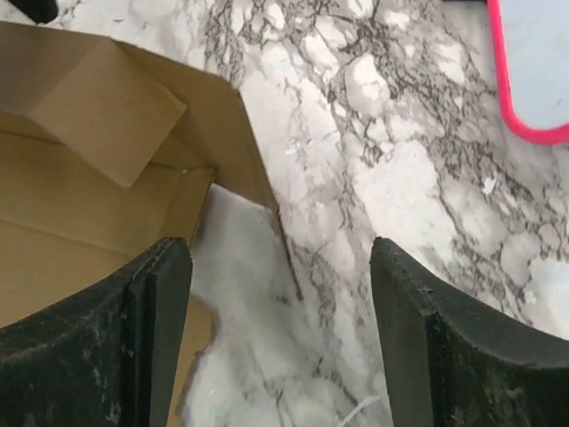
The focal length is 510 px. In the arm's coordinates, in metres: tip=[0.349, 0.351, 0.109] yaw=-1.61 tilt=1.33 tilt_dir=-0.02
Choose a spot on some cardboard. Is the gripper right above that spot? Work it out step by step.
Cardboard: at (97, 130)
Spot straight below the gripper: (305, 314)
Offset right in the image ≈ -0.063 m
Offset up in the image ≈ 0.045 m
Image right, in the arm's axes = (cos(yaw), sin(yaw)) = (cos(-1.61), sin(-1.61)) = (-0.039, -0.999)
Image up, in the arm's axes = (-sin(yaw), cos(yaw)) = (0.999, -0.039)
Move = offset right * image right + offset up * image up = -0.063 * (-0.039, -0.999) + 0.045 * (0.999, -0.039) = (0.047, 0.061) m
New position = tip + move = (0.349, 0.351) + (0.047, 0.061) = (0.396, 0.412) m
Length of the move = sqrt(0.047^2 + 0.061^2) = 0.077 m
Lined up (within 0.02 m)? 0.077 >= 0.02, so no
